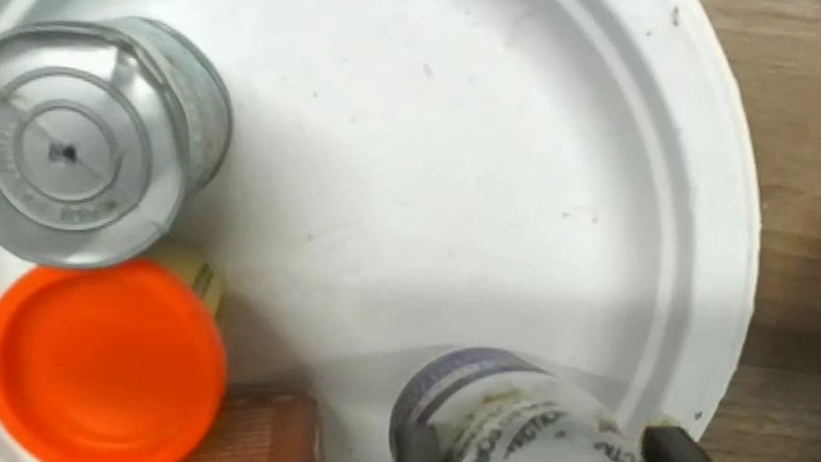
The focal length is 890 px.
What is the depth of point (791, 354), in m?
0.247
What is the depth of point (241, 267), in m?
0.236
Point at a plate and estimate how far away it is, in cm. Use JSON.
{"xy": [483, 187], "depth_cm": 22.8}
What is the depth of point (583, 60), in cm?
20.8
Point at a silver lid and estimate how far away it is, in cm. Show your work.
Pixel: (63, 114)
Endpoints: (66, 23), (66, 266)
Apparent span = 266 - 23 = 243 px
Actual span ≈ 4.3 cm
Distance = focal length · actual span / apparent span = 890 · 4.3 / 243 = 15.7 cm
